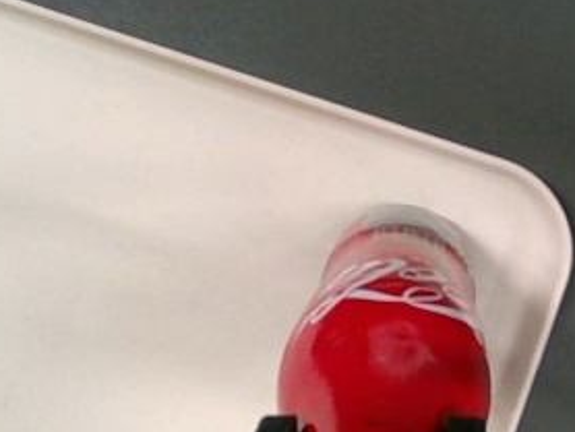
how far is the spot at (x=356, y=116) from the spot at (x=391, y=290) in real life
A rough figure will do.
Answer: Approximately 121 millimetres.
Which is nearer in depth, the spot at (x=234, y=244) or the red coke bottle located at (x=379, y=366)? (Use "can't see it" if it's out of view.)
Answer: The red coke bottle located at (x=379, y=366).
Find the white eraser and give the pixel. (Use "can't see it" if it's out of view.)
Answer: can't see it
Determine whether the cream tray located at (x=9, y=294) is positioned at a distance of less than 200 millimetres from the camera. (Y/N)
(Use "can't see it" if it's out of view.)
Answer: N.
